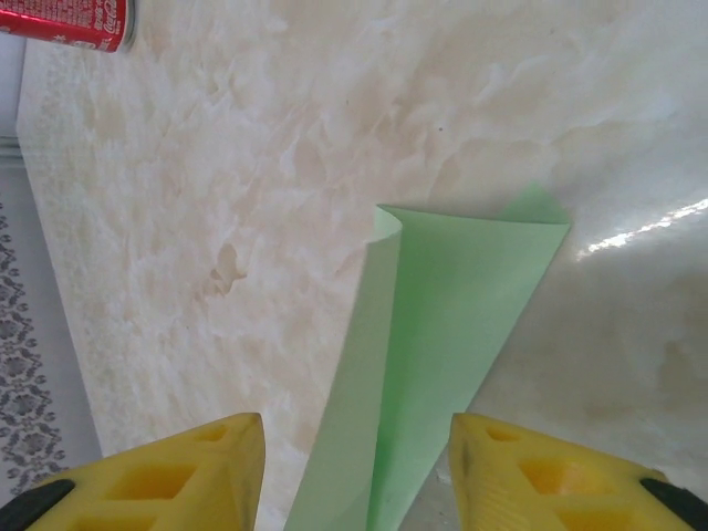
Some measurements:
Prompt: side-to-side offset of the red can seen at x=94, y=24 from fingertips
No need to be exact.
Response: Close to 18 centimetres left.

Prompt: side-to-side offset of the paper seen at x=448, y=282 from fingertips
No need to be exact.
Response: Close to 3 centimetres right.

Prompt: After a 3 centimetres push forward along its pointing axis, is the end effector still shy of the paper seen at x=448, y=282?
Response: Yes.

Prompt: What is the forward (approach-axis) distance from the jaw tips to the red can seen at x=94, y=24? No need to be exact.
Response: About 28 centimetres along the axis.

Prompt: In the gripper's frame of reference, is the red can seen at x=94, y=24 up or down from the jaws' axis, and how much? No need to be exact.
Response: The gripper should go 10 centimetres up.

